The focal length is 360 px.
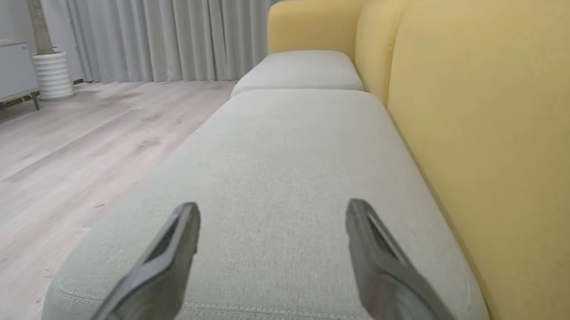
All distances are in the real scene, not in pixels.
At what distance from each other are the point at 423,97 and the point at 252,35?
2728mm

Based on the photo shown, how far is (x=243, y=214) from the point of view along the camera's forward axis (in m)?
0.514

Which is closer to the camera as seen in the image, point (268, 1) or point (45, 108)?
point (45, 108)

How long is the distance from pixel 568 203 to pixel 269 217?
12.98 inches

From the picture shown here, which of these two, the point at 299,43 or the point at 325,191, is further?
the point at 299,43

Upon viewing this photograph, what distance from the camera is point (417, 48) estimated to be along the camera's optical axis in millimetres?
962

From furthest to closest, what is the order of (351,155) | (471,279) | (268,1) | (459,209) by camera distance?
(268,1)
(351,155)
(459,209)
(471,279)

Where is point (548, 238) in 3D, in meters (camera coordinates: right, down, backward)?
(0.257, 0.077, -0.358)

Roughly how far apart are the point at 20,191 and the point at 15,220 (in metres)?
0.259

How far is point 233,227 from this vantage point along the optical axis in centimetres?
49.0

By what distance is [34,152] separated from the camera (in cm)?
179.4

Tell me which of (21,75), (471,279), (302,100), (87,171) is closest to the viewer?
(471,279)

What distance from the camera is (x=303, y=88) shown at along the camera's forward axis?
1.302 metres

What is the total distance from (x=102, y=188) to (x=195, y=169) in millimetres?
937

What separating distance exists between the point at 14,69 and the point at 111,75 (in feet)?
3.937

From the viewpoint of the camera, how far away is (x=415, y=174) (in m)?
0.681

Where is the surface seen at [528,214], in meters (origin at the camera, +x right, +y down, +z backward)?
(0.259, 0.058, -0.392)

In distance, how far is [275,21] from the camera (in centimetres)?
251.6

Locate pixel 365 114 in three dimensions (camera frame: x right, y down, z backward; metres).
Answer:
(0.219, -0.124, -1.023)

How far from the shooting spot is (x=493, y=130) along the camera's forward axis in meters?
0.488

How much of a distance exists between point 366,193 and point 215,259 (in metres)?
0.266

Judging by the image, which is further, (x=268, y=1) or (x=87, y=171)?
(x=268, y=1)

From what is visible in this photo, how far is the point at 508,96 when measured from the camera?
46.1 cm
